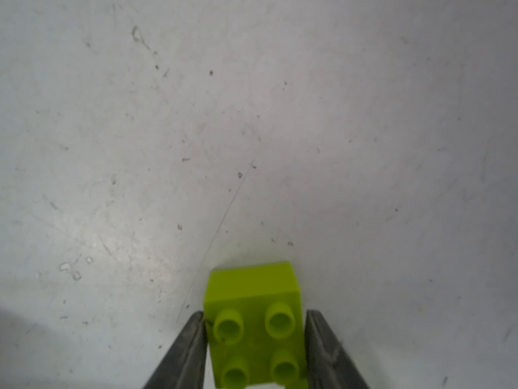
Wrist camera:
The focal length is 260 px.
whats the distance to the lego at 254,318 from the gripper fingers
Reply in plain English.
The separation between the fingertips and the lego at 254,318 measures 1.9 cm.
